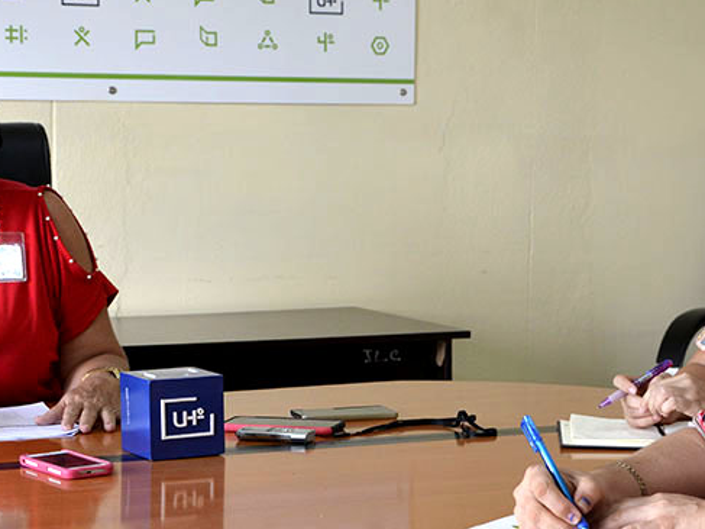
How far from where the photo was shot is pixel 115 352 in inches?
107

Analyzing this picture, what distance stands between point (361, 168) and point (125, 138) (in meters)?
0.71

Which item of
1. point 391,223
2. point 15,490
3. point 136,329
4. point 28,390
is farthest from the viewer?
point 391,223

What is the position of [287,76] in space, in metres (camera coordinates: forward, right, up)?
(4.00, -0.19, 0.54)

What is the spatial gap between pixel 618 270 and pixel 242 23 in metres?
1.47

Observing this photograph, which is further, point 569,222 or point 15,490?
point 569,222

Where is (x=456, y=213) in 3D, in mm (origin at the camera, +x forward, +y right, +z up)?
(4243, 320, 155)

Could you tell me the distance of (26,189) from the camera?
2796mm

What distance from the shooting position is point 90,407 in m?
2.29

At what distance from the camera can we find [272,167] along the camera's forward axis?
13.1 ft

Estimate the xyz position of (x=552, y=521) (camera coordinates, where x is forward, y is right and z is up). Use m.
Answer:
(1.54, 0.23, -0.29)

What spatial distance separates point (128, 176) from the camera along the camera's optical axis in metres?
3.84

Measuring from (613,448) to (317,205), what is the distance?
6.64 feet

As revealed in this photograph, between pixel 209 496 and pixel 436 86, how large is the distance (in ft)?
8.30

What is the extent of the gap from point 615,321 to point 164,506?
9.62 ft

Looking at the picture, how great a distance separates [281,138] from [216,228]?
12.7 inches

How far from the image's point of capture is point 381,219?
163 inches

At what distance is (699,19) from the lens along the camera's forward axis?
4479 mm

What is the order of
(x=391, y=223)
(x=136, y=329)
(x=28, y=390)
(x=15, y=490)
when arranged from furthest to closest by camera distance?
1. (x=391, y=223)
2. (x=136, y=329)
3. (x=28, y=390)
4. (x=15, y=490)

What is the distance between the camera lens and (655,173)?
14.7ft

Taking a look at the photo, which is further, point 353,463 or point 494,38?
point 494,38

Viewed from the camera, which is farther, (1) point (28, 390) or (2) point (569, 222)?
(2) point (569, 222)

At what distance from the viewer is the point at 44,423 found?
91.2 inches
